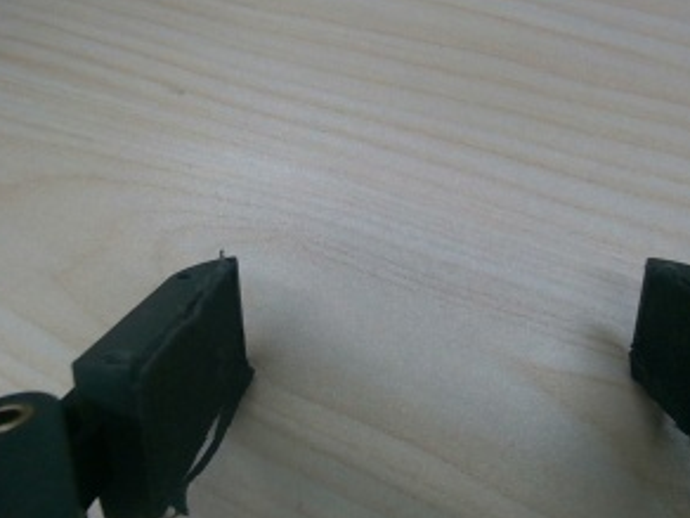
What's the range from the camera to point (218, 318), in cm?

7.9

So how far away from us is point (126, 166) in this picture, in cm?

13.4

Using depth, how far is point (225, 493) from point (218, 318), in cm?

3.6

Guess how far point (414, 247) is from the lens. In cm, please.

11.5

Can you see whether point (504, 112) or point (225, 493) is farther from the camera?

point (504, 112)

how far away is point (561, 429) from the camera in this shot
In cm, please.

9.3

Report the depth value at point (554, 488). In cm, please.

8.9

